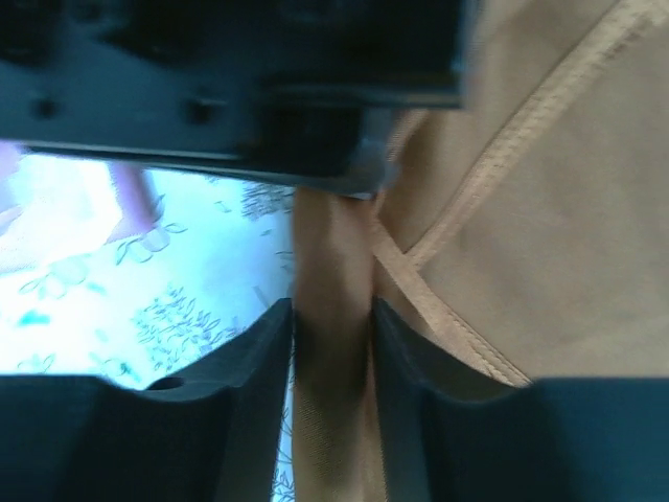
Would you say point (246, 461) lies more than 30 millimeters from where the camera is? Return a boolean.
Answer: True
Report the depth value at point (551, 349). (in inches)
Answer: 6 inches.
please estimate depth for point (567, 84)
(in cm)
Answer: 13 centimeters.
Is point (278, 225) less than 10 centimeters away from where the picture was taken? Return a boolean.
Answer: False
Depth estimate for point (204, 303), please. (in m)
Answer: 0.16 meters.
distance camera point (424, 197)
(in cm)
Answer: 14 centimeters.
